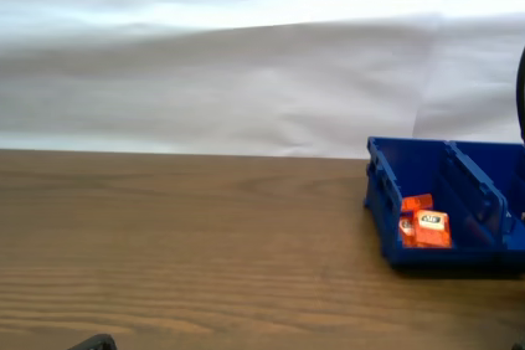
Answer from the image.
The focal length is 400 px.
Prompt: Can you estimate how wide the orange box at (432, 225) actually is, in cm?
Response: 3.5 cm

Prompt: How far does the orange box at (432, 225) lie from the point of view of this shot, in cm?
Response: 41.0 cm

